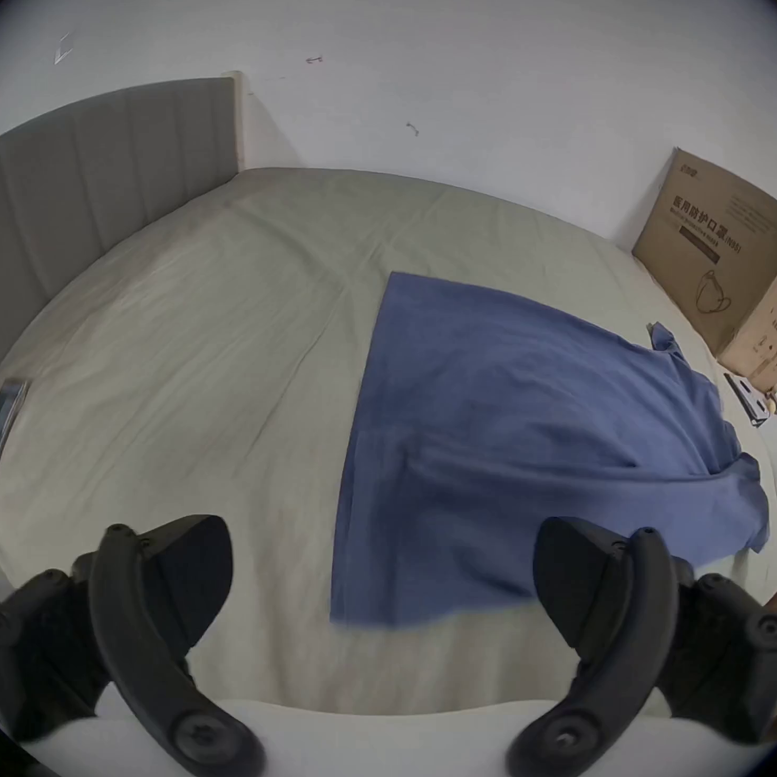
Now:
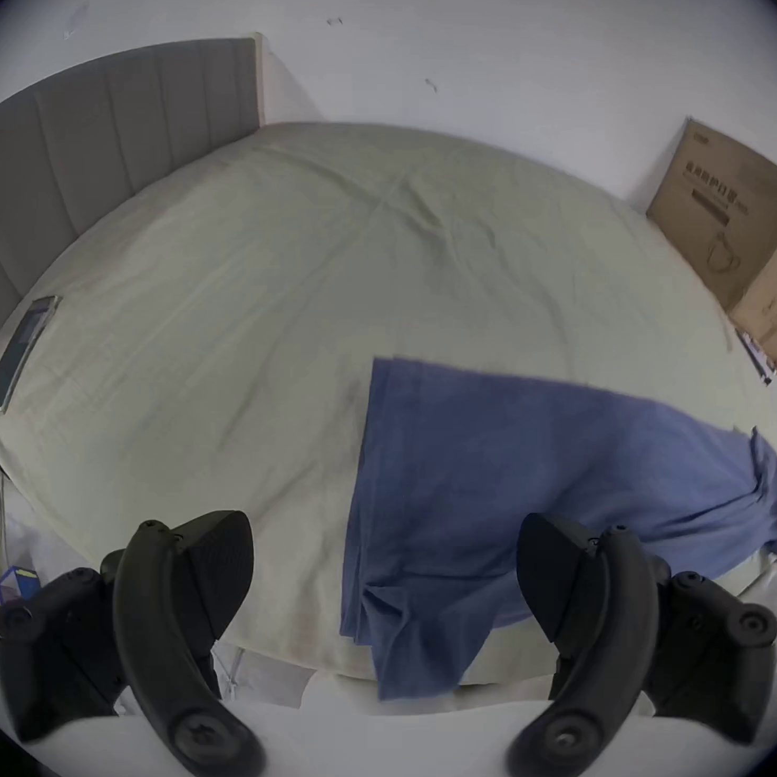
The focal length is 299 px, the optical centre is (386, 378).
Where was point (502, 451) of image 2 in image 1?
[443, 605]
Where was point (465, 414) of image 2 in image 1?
[409, 570]
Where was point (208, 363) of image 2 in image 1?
[162, 502]
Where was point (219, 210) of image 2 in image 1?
[178, 293]
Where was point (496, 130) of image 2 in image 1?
[478, 174]
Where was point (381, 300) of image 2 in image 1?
[331, 432]
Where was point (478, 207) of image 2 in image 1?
[451, 282]
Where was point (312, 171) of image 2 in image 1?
[277, 240]
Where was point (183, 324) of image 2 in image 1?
[138, 451]
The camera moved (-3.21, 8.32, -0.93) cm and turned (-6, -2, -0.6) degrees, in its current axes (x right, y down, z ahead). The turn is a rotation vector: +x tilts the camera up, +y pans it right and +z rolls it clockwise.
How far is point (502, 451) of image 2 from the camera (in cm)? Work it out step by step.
In image 1: (443, 605)
Lens distortion: too large to triangulate
Estimated depth ≈ 17.7 cm
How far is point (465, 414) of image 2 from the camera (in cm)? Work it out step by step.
In image 1: (409, 570)
Lens distortion: too large to triangulate
Estimated depth ≈ 19.0 cm
